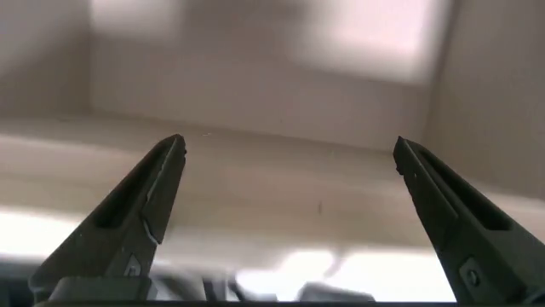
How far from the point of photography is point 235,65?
281mm

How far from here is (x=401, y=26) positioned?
273 millimetres

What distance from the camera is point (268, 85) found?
0.283m

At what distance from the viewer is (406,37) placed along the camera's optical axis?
0.276 m

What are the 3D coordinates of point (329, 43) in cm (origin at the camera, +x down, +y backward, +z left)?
(-10.8, -27.5, -5.8)

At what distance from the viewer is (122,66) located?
248mm

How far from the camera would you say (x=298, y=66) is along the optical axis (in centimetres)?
28.1

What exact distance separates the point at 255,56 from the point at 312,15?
0.069m

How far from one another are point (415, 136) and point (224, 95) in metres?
0.193

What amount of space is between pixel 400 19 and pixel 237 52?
16.5cm

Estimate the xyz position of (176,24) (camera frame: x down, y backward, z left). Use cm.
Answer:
(-12.5, -26.8, 9.2)

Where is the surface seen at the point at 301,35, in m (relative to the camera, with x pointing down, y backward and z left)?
(-0.116, -0.273, -0.030)

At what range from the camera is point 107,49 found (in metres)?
0.246

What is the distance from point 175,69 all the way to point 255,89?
8.1 cm

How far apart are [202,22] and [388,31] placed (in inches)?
7.26

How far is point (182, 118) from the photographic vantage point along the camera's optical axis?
27.5cm

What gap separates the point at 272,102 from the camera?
0.281m
